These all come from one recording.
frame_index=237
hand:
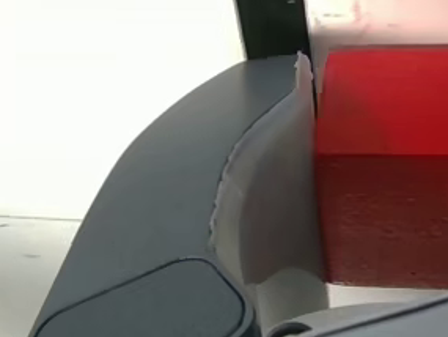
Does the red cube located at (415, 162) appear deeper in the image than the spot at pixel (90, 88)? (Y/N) N
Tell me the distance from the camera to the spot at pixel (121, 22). Somewhere near 6.6 in.
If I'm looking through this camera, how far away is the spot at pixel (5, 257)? Roughly 9.8 in from the viewpoint.
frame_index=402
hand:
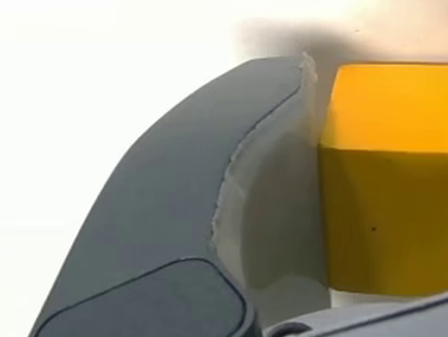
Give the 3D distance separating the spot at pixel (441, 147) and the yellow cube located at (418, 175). It's about 0.3 in.
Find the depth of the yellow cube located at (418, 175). Looks like 4.7 in.
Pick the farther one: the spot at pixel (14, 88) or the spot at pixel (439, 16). Farther: the spot at pixel (14, 88)
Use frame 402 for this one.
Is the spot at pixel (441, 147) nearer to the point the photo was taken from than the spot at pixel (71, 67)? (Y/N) Y
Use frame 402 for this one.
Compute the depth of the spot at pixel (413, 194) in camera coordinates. About 4.8 in from the camera.
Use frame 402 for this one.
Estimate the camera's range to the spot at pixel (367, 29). It's roughly 6.0 in from the lens.
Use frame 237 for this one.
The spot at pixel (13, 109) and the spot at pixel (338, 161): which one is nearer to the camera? I'd say the spot at pixel (338, 161).
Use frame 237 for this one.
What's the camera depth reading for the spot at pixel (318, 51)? 6.1 in, roughly.
